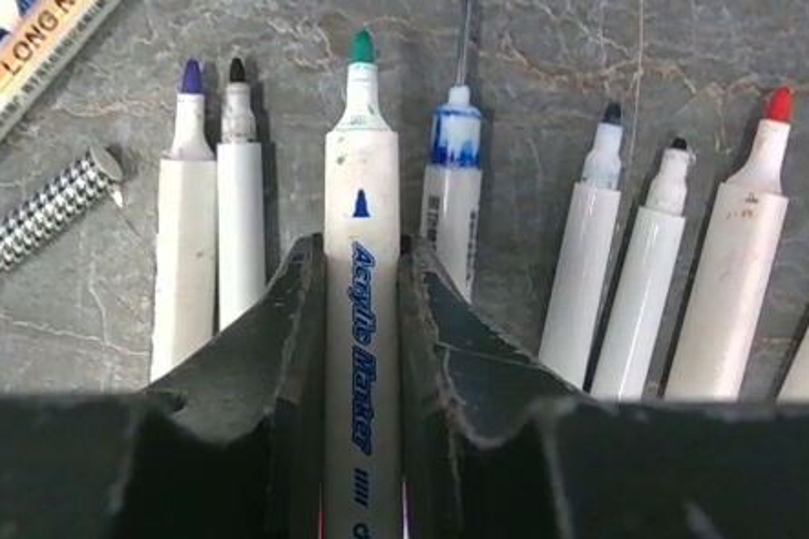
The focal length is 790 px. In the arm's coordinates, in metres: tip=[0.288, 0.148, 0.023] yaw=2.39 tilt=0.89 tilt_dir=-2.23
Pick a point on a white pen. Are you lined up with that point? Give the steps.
White pen: pixel (621, 369)
Where the gripper would land if it went straight down: (365, 252)
Error right in the picture ≈ 0.049 m
Error up in the picture ≈ -0.023 m
Picture right, in the arm's axes = (cos(yaw), sin(yaw)) = (cos(2.39), sin(2.39)) = (-0.731, 0.683)
Picture up, in the arm's axes = (-sin(yaw), cos(yaw)) = (-0.683, -0.731)
Move = error right * picture right + error up * picture up = 0.049 * (-0.731, 0.683) + (-0.023) * (-0.683, -0.731) = (-0.020, 0.050) m
Goal = tip + move = (0.288, 0.148) + (-0.020, 0.050) = (0.268, 0.198) m
Distance to move = sqrt((-0.020)^2 + 0.050^2) = 0.054 m
Lined up (within 0.02 m)? 0.054 >= 0.02, so no
